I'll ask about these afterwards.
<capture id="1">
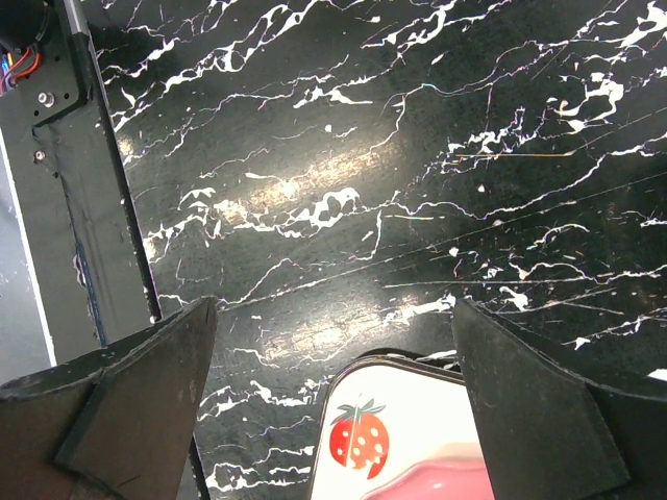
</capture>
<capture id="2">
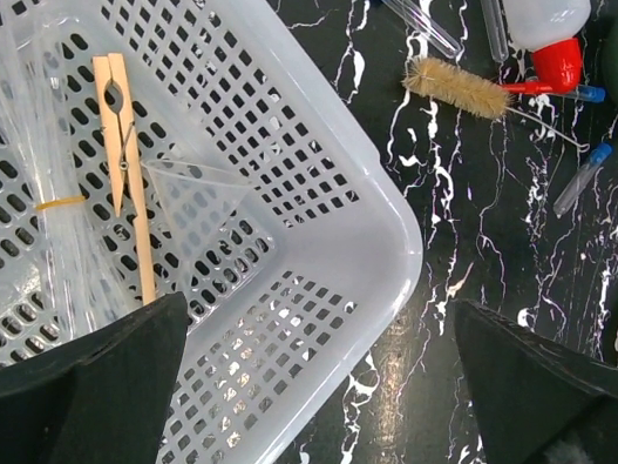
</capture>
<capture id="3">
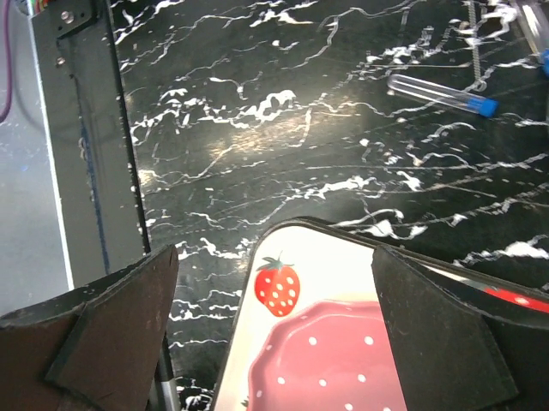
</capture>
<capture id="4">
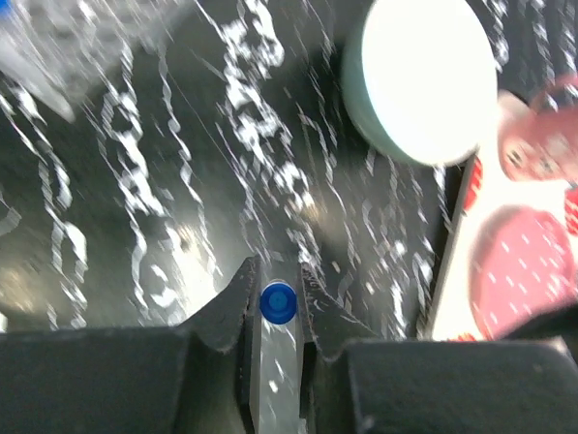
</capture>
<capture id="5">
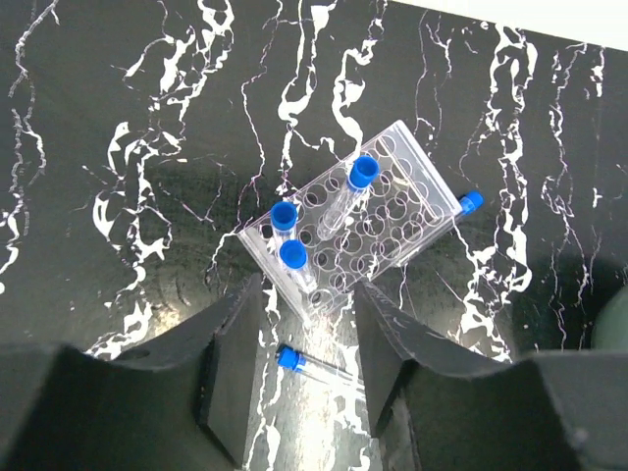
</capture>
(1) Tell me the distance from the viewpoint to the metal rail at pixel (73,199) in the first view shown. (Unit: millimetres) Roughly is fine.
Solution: 392 millimetres
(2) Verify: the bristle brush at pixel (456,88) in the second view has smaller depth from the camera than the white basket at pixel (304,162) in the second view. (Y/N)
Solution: N
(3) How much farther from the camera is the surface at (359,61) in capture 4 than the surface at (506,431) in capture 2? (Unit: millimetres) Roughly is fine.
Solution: 191 millimetres
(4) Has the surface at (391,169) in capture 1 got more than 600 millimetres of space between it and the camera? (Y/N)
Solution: N
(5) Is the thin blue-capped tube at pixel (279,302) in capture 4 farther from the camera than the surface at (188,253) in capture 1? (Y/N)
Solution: N
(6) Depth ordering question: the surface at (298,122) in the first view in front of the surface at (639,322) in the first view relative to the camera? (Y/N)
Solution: N
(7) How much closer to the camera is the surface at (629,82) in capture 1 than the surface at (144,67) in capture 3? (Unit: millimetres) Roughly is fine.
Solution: 126 millimetres
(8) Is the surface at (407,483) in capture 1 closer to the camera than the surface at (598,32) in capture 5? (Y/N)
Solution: Y
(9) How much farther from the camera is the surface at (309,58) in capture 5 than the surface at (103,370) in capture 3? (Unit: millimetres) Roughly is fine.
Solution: 198 millimetres
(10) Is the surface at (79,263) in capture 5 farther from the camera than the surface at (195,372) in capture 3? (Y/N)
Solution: N
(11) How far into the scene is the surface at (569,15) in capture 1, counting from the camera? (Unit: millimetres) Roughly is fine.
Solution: 277 millimetres
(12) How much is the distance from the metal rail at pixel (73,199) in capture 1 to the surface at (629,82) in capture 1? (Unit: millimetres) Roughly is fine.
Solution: 470 millimetres
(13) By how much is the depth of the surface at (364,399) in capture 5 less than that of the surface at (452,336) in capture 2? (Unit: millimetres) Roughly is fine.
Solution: 90 millimetres
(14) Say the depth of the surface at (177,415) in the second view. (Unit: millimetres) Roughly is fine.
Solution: 245 millimetres
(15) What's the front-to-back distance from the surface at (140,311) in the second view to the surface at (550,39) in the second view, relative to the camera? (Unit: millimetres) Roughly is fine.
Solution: 227 millimetres
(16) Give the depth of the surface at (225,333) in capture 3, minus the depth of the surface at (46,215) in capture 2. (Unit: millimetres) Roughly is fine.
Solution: 119 millimetres
